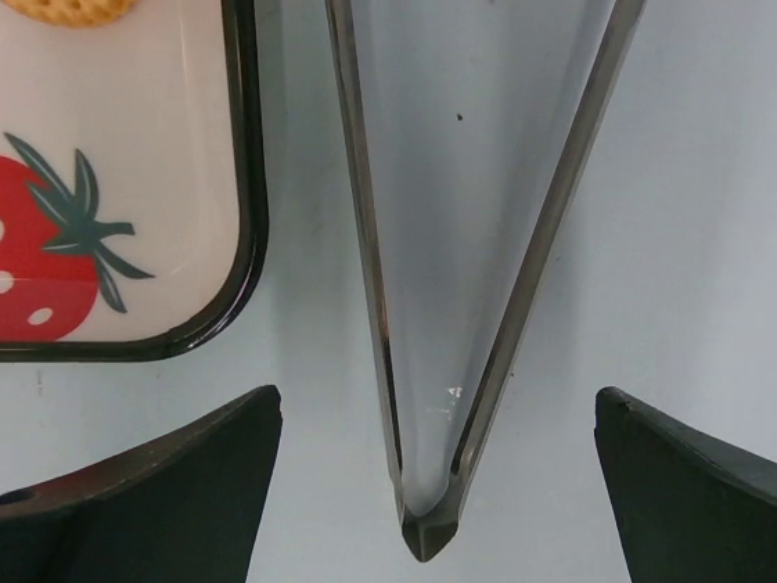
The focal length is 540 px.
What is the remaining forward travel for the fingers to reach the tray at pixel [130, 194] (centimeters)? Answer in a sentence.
Moving straight along its axis, the tool tip reaches the level of the tray at pixel [130, 194] after 5.4 cm.
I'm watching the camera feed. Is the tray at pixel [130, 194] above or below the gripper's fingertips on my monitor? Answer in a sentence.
The tray at pixel [130, 194] appears above the gripper's fingertips in the photo.
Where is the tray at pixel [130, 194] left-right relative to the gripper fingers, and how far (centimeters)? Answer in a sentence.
Relative to the jaws, the side-to-side position of the tray at pixel [130, 194] is 9.2 cm to the left.
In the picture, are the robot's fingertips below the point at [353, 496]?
No.
